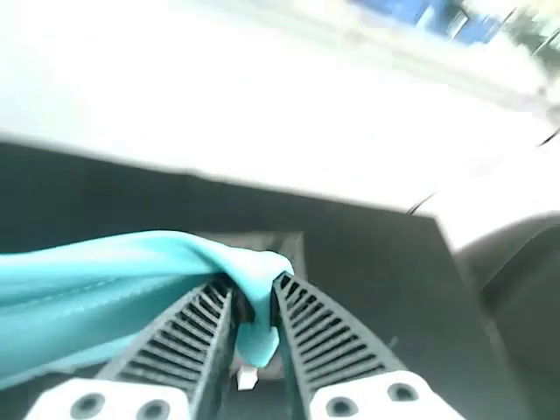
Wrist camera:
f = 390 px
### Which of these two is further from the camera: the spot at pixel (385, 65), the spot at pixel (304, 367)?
The spot at pixel (385, 65).

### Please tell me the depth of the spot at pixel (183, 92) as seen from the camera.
49.0 centimetres.

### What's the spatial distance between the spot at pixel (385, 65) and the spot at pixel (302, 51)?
11.1 centimetres.

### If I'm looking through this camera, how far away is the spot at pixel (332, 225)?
59.1 centimetres.

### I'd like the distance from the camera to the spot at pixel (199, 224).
48.5 centimetres.

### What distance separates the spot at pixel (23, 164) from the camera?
43.9 centimetres.

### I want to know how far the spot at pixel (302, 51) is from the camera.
48.2 centimetres.

